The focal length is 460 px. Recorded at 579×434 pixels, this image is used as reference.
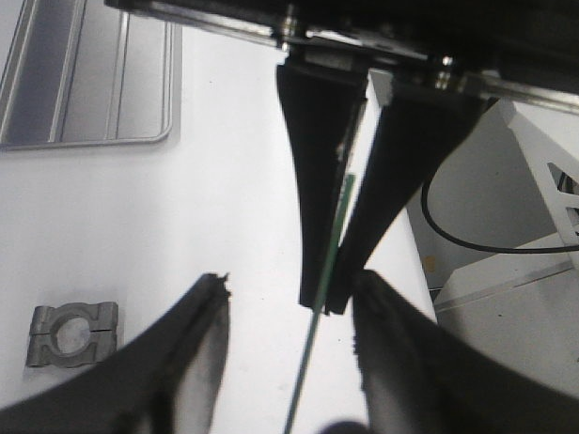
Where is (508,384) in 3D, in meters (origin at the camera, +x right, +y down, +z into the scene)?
(0.034, 0.026, 0.073)

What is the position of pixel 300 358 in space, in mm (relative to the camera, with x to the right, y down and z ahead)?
(7, 94, 313)

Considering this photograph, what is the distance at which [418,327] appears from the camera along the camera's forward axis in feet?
0.326

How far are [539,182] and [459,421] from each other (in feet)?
1.479

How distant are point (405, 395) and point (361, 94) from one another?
0.070m

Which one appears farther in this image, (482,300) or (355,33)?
(482,300)

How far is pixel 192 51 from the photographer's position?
0.433m

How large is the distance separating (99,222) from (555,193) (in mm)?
419

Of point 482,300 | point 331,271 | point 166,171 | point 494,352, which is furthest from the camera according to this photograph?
point 482,300

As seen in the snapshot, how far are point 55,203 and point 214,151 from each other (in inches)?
5.02

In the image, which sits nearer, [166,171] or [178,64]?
[166,171]

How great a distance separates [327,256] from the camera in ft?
0.453

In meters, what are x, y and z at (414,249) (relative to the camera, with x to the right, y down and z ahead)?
(0.094, 0.024, 0.352)

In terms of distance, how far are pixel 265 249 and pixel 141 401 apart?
0.276 metres

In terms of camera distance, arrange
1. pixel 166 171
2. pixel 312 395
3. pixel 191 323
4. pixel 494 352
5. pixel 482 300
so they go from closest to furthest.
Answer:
1. pixel 191 323
2. pixel 312 395
3. pixel 166 171
4. pixel 494 352
5. pixel 482 300

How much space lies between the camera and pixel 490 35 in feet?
0.341

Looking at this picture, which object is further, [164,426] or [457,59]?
[457,59]

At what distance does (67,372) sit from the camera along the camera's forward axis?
299mm

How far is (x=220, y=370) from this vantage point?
0.403 ft

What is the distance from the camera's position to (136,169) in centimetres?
37.1

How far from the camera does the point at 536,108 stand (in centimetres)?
42.4

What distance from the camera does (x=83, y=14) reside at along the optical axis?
0.442m

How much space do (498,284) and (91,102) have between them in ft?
2.130
